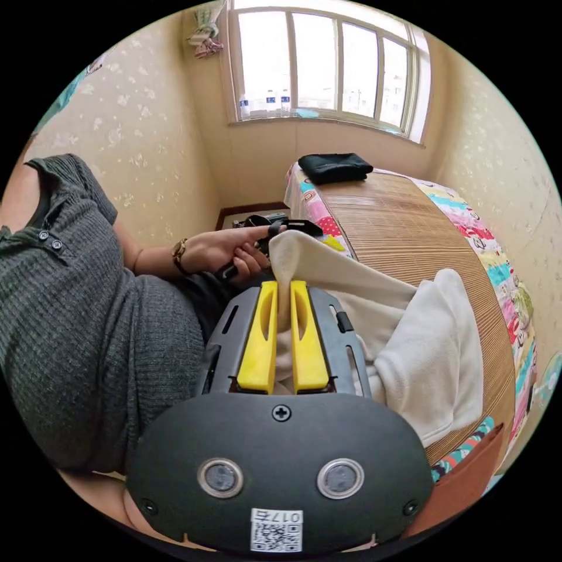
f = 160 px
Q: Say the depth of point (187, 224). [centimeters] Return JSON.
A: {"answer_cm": 103.4}
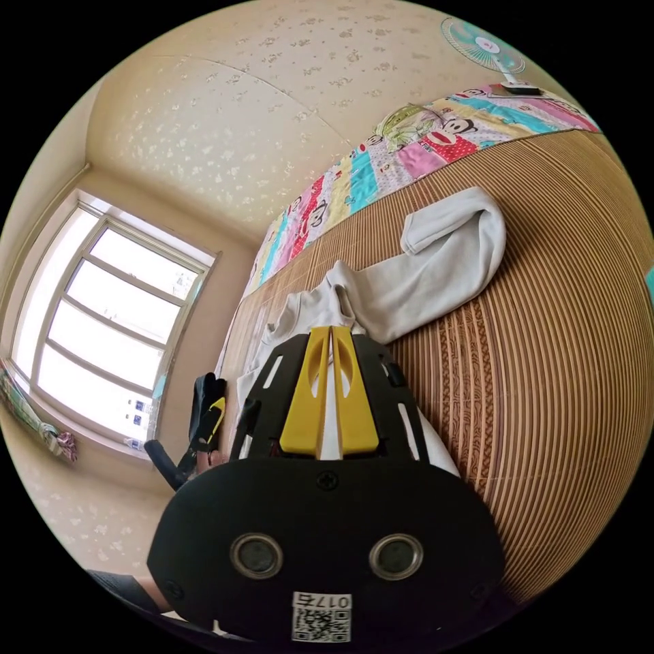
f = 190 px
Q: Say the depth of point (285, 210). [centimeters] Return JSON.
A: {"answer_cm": 143.1}
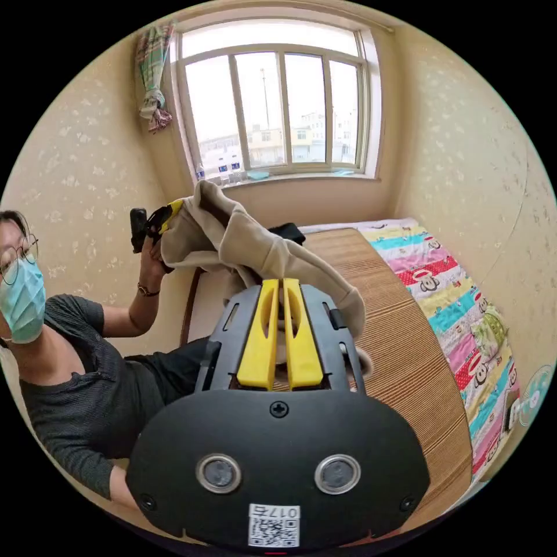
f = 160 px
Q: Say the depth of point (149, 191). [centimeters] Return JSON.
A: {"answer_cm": 107.1}
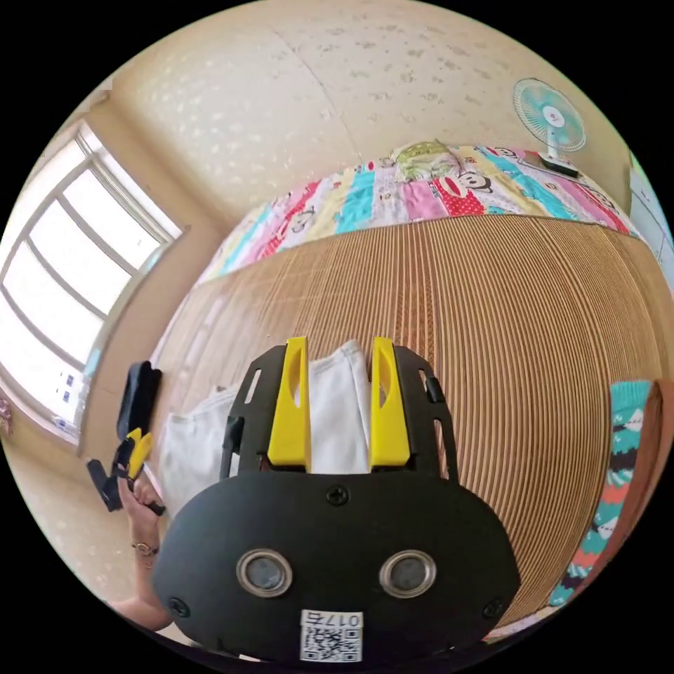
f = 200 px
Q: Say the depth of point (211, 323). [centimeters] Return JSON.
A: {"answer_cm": 66.8}
